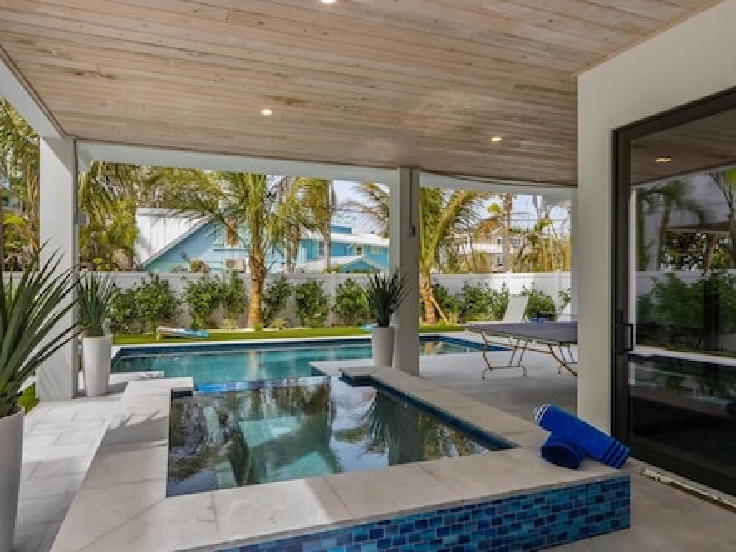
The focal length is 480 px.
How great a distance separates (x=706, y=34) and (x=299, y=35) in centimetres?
255

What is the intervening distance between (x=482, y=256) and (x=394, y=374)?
13.4m

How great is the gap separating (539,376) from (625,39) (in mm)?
4621

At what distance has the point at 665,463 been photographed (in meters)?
3.56

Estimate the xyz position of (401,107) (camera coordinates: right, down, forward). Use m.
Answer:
(0.28, -1.60, 4.79)

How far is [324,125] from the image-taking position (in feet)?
17.0

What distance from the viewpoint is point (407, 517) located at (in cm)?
213

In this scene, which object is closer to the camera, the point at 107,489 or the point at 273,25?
the point at 107,489

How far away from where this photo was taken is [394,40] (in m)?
3.51

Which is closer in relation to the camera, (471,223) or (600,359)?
(600,359)

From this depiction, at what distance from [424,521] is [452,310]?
1219 cm

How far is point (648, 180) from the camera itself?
149 inches

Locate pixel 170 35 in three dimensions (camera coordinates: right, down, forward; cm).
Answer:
(-137, -164, 324)

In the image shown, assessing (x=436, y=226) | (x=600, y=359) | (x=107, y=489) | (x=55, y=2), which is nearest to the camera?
(x=107, y=489)

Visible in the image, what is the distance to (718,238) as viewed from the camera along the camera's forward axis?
3.42 m

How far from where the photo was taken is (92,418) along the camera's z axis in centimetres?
427

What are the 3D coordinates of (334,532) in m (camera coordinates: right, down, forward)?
(-0.15, 1.10, 1.98)

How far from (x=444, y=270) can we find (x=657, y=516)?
44.2ft

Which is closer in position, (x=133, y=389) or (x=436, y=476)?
(x=436, y=476)

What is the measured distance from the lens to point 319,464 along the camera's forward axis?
336 cm

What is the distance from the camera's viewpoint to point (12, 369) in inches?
84.4

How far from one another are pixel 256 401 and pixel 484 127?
3841 mm

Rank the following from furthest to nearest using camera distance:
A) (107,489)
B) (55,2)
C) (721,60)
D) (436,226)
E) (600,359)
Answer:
(436,226) → (600,359) → (721,60) → (55,2) → (107,489)
